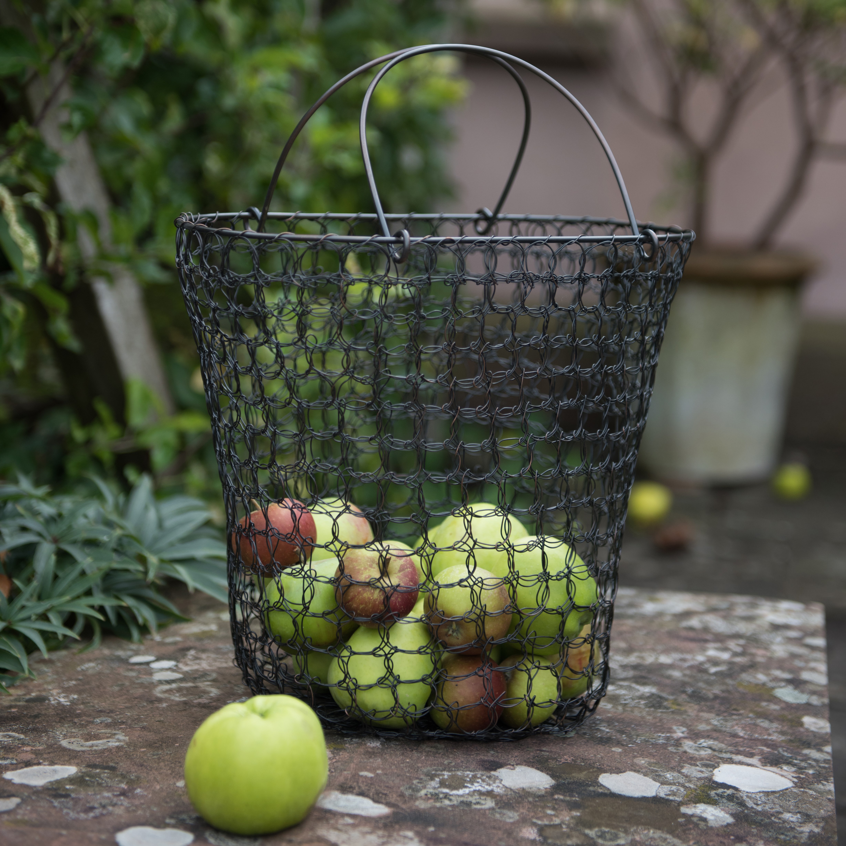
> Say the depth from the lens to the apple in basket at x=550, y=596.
75.5 centimeters
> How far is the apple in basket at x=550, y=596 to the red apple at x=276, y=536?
17.0 centimeters
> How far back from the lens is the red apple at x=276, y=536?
77.4 centimeters
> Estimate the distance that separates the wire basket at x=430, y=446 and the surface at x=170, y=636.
28.0 centimeters
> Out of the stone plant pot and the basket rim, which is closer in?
The basket rim
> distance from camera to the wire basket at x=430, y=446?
77.3 centimeters
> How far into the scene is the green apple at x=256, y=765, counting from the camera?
65.6 centimeters
